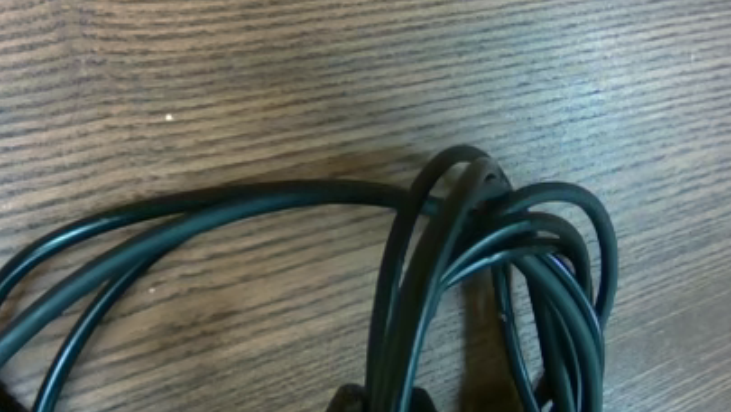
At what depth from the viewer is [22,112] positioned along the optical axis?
10.3 centimetres

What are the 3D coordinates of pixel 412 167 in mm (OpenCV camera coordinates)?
(11, -9, 131)

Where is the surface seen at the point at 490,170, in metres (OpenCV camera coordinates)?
(0.027, -0.007, 0.124)

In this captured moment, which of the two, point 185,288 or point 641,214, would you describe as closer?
point 185,288

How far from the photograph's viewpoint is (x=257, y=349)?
0.402 ft

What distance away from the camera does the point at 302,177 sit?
0.401 feet

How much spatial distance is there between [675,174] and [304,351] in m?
0.115

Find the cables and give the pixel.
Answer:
(504, 244)

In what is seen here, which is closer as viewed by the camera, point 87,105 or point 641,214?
point 87,105

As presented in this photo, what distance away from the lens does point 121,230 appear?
0.111 meters

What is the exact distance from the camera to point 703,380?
178 millimetres

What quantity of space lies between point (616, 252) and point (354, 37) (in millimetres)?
90

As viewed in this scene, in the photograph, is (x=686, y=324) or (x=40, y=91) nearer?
(x=40, y=91)

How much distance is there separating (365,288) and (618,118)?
3.22 inches

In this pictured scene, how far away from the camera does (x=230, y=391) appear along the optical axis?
4.78 inches

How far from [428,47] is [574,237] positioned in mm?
54

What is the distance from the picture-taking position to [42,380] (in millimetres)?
108

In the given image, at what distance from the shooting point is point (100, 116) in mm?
107
